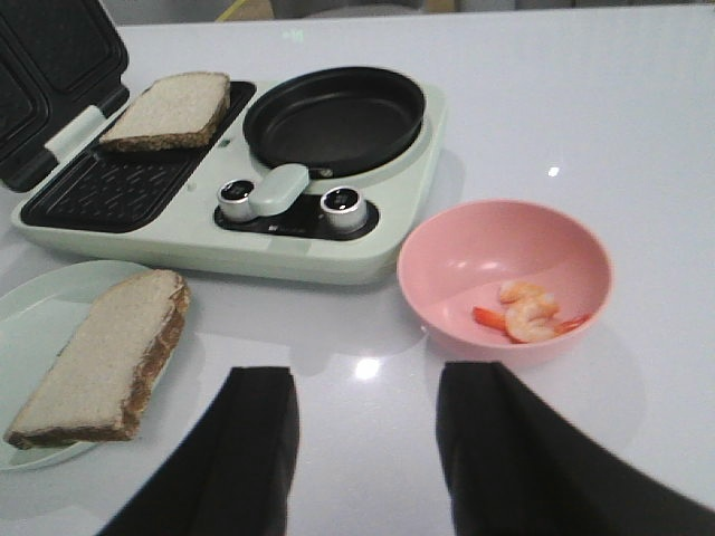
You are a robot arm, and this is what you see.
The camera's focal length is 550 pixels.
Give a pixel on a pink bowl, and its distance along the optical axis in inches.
x=503, y=274, 15.9 inches
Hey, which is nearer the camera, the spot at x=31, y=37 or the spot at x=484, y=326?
The spot at x=484, y=326 is closer to the camera.
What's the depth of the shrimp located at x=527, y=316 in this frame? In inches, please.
14.2 inches from the camera.
